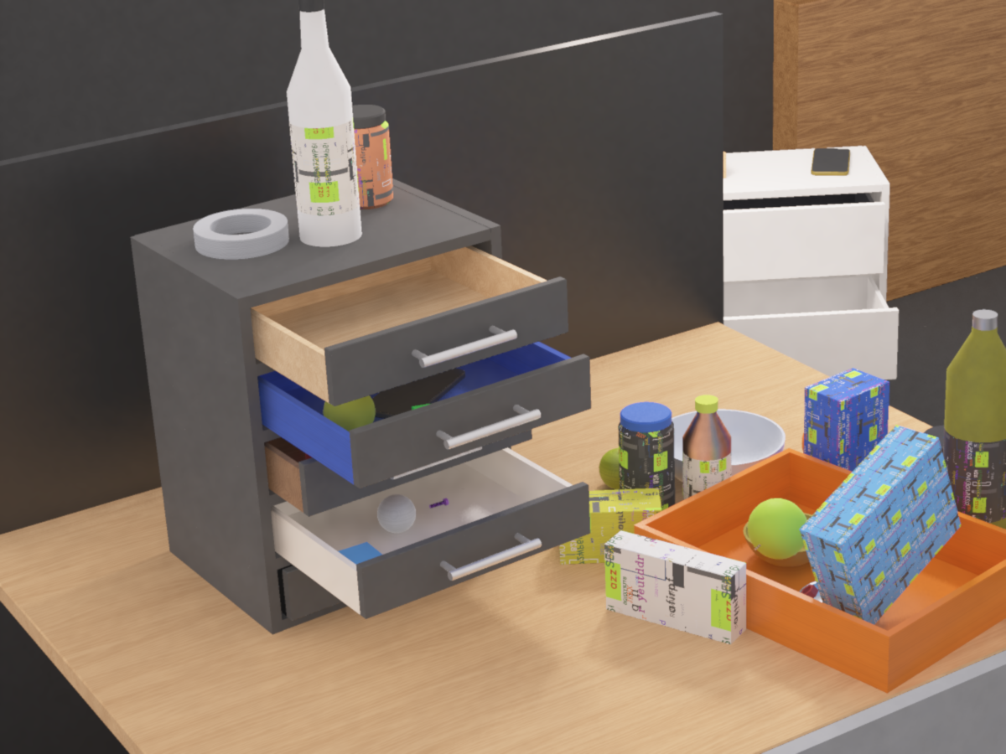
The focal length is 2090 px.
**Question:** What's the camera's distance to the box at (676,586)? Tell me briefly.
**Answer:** Estimated at 2.52 metres.

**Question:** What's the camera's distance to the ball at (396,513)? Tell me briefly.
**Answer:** Estimated at 2.56 metres.

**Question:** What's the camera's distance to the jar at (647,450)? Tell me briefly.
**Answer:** Estimated at 2.75 metres.

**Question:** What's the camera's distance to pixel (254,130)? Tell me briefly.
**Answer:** Estimated at 2.86 metres.

